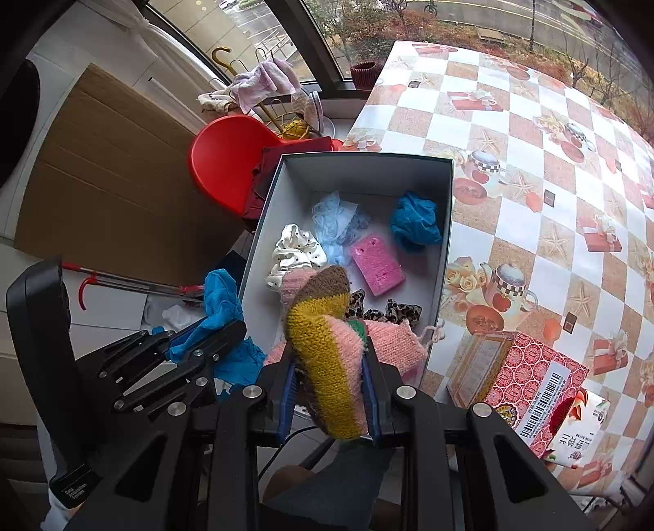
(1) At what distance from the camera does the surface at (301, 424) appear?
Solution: The camera is 34.1 inches from the surface at (301, 424).
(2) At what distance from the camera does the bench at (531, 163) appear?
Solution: The camera is 10.2 inches from the bench at (531, 163).
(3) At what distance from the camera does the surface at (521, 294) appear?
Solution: The camera is 9.8 inches from the surface at (521, 294).
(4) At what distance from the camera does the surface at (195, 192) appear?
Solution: The camera is 30.9 inches from the surface at (195, 192).
